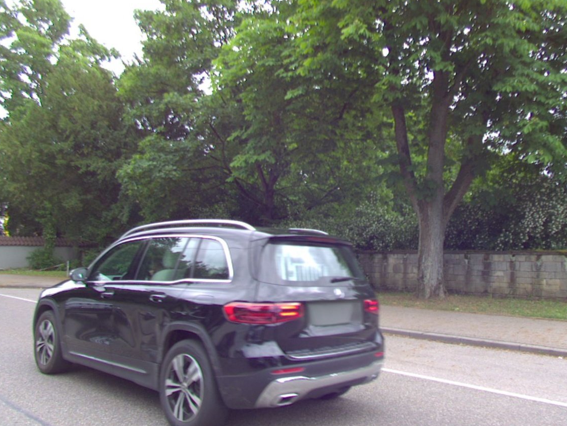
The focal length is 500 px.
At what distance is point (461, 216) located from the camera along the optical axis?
1602 centimetres

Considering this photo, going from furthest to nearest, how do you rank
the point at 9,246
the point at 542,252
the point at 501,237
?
the point at 9,246 → the point at 501,237 → the point at 542,252

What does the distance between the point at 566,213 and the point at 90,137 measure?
19.8 metres

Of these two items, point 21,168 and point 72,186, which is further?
point 72,186

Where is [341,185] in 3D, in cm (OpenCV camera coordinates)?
(271, -122, 2316)

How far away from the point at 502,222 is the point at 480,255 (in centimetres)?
203

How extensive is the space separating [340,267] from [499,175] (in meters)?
17.1

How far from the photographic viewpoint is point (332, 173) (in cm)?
2332

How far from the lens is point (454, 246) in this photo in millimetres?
15860

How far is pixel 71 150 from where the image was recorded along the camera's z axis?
23.3m

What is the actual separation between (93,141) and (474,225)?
1728 cm

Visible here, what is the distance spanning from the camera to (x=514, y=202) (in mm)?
13938

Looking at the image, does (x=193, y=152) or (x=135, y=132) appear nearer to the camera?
(x=193, y=152)

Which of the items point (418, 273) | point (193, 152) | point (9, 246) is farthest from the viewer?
point (9, 246)

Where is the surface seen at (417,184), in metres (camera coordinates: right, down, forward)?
(3.62, -0.73, 13.30)

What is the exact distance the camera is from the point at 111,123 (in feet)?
79.7

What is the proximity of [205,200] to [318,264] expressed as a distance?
72.8 feet

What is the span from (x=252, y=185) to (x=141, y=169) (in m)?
6.57

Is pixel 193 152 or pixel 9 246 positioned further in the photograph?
pixel 9 246

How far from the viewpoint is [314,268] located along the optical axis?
3.32 m

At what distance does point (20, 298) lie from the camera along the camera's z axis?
15234 millimetres

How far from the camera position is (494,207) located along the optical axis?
13876mm

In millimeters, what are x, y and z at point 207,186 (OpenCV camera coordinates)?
(-2980, -1018, 20484)
